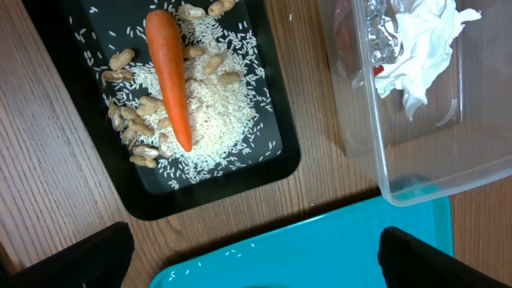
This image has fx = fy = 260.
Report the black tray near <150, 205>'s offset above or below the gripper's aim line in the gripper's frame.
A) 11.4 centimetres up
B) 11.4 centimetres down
B)
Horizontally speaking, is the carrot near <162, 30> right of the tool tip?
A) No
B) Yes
A)
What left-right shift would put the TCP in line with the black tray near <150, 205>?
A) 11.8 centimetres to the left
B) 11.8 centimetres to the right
A)
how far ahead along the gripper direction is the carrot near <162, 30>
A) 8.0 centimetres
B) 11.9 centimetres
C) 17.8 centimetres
C)
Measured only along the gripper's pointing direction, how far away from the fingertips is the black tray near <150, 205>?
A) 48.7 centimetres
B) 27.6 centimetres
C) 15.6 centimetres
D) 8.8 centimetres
C)
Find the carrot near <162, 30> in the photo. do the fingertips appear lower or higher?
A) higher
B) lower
B)
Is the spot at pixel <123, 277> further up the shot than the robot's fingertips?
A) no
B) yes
A)
